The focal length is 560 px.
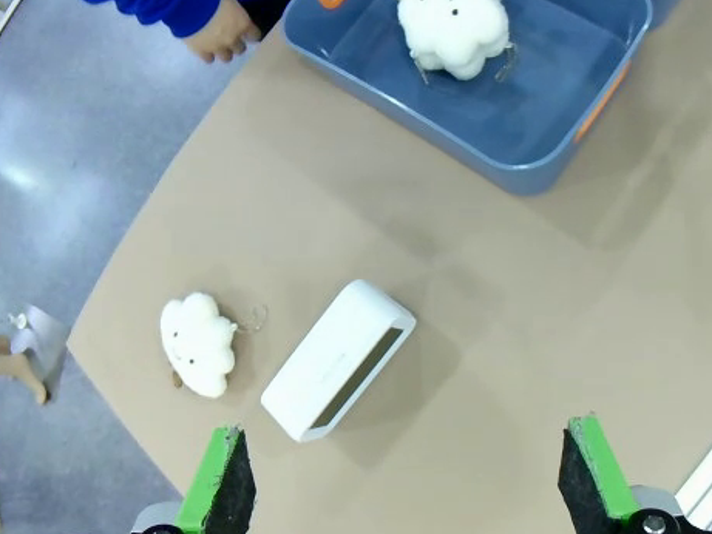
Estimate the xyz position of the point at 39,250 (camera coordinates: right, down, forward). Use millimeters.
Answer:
(-1267, -74, 1999)

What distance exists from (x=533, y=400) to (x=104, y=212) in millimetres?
1825

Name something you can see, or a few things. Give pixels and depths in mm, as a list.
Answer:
- white block (337,360): 422 mm

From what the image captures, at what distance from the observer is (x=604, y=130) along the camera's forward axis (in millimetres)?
447

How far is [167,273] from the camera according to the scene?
584mm

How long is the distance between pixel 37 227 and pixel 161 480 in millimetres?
1137

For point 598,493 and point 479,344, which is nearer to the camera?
point 598,493

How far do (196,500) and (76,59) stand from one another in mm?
2534

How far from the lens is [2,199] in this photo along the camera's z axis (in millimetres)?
2165

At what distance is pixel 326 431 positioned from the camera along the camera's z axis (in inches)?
18.79

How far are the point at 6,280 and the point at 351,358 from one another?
2.210m

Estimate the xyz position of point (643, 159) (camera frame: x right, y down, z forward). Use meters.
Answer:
(0.244, -0.095, 0.432)

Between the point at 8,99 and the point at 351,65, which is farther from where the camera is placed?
the point at 8,99

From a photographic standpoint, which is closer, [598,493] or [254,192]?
[598,493]

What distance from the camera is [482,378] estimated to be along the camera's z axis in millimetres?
451

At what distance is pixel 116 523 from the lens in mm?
1682

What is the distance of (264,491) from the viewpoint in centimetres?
50.5

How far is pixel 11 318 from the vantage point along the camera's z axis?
196.3cm
